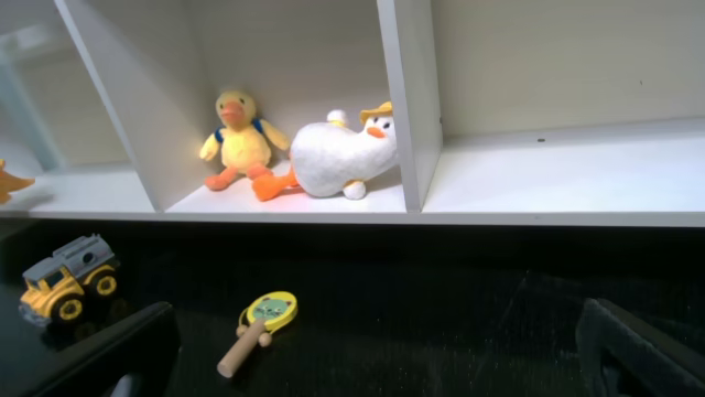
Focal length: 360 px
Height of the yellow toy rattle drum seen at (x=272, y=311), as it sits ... 2 centimeters
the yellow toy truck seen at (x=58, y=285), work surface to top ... 7 centimeters
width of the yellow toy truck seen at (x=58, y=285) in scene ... 7 centimeters
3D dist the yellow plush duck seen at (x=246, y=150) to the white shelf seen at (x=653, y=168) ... 43 centimeters
